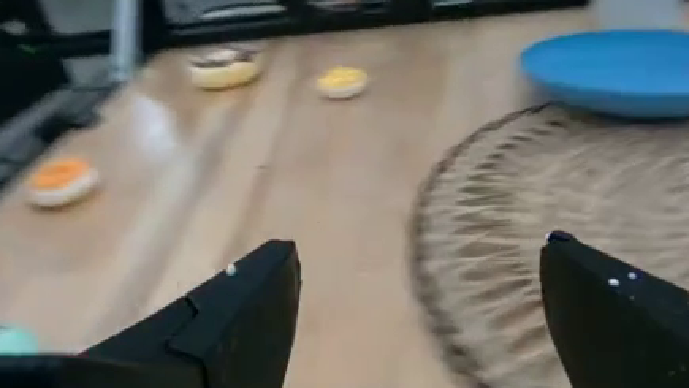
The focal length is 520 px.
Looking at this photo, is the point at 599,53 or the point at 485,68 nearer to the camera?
the point at 599,53

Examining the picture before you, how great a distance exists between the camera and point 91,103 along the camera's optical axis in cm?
58.3

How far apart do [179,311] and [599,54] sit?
0.503 meters

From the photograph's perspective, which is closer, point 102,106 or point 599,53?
point 599,53

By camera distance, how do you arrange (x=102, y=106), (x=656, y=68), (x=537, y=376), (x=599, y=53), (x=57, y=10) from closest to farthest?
(x=537, y=376) < (x=656, y=68) < (x=599, y=53) < (x=102, y=106) < (x=57, y=10)

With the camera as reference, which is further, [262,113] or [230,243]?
[262,113]

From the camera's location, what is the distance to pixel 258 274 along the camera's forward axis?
83mm

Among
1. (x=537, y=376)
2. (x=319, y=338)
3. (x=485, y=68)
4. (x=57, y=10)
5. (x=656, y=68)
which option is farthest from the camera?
(x=57, y=10)

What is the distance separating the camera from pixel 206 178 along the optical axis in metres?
0.415

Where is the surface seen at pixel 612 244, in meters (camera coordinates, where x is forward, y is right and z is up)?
(0.282, 0.150, -0.028)

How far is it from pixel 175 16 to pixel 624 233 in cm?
72.7

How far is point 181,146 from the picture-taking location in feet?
1.547

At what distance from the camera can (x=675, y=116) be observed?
0.355m

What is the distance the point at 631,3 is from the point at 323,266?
47.5cm

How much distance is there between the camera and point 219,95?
56.0 centimetres

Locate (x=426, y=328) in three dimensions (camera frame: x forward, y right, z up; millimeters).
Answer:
(260, 42, -67)

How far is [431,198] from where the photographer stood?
0.343 meters

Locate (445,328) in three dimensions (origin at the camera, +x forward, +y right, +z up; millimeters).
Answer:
(254, 50, -66)

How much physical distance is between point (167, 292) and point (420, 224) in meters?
0.158

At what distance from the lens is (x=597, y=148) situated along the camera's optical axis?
36.3 centimetres

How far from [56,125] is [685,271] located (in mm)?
561

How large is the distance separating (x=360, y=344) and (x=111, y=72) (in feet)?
1.907

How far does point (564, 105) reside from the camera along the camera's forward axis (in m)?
0.423
